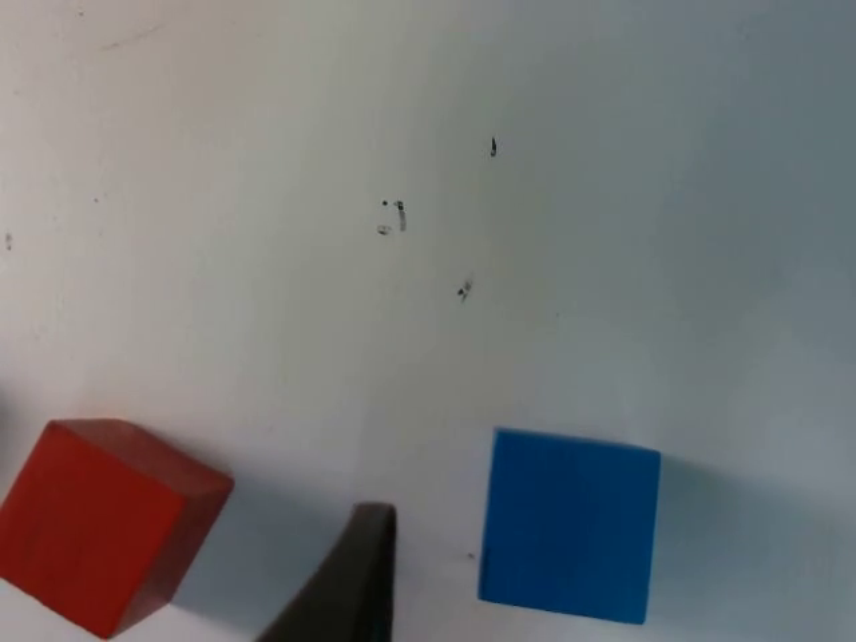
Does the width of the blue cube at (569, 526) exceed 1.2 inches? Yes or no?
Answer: yes
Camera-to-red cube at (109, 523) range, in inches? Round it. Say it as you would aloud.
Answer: ten inches
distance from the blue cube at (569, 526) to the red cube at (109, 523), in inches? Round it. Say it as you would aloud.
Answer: five inches
